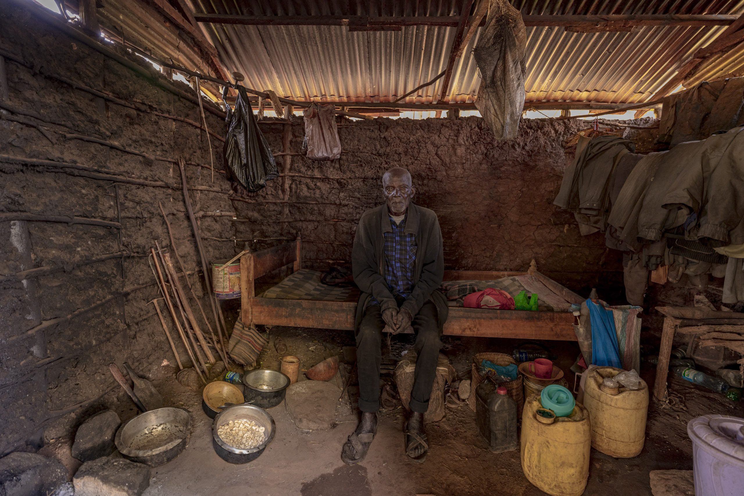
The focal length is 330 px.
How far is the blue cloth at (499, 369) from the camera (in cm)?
272.9
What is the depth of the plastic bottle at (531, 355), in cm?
326.4
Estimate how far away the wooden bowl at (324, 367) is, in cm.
315.0
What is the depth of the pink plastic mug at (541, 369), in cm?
259.2
